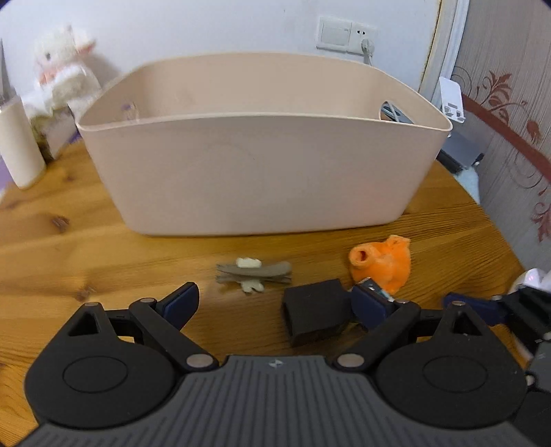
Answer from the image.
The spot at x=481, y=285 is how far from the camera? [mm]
204 mm.

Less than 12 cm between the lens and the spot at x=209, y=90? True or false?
False.

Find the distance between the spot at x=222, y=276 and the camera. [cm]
19.4 cm.

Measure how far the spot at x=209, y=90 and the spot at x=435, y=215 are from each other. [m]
0.322 m.

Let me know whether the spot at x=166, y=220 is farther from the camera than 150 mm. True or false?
True.

